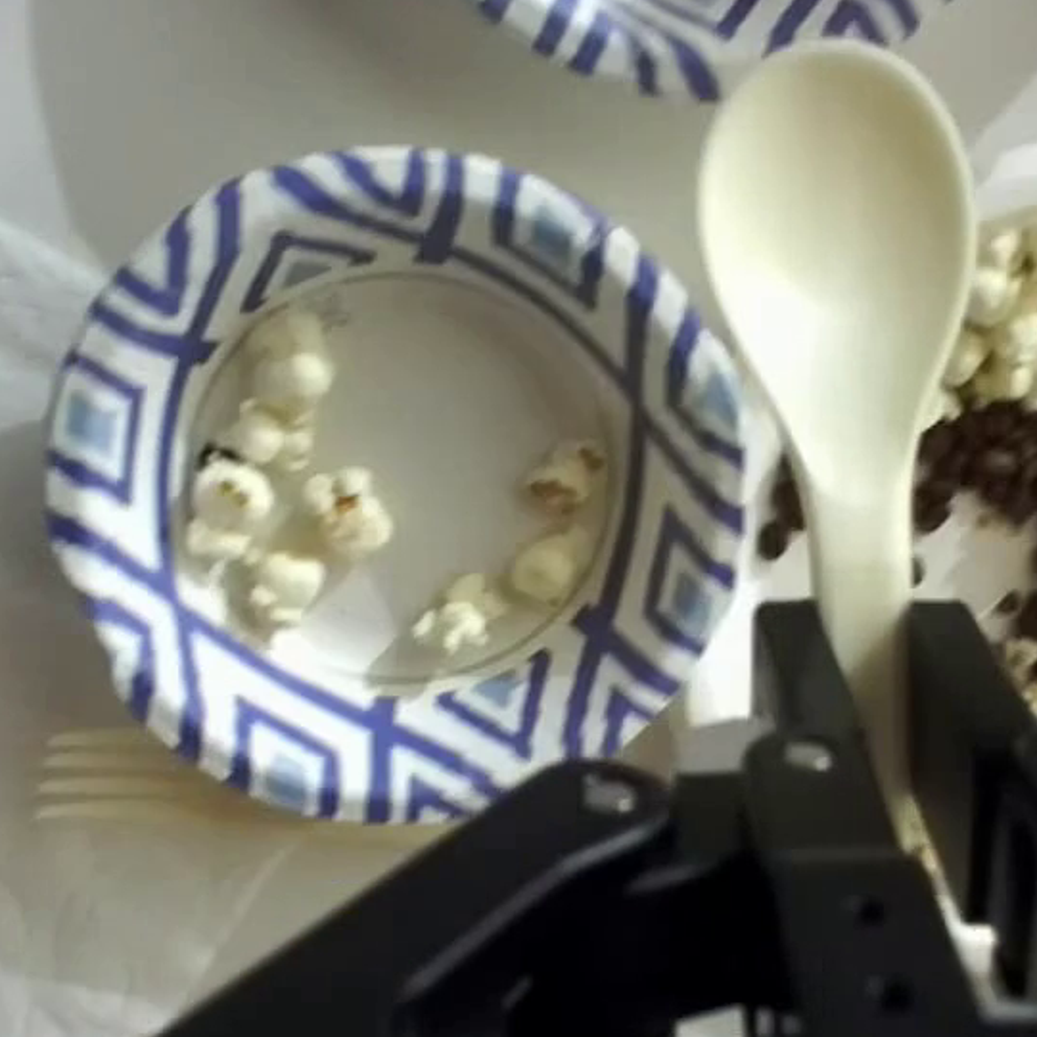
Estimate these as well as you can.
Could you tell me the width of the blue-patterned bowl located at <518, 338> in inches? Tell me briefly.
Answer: The true width of the blue-patterned bowl located at <518, 338> is 5.8 inches.
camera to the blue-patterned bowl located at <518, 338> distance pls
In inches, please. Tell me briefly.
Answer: The depth of the blue-patterned bowl located at <518, 338> is 12.9 inches.
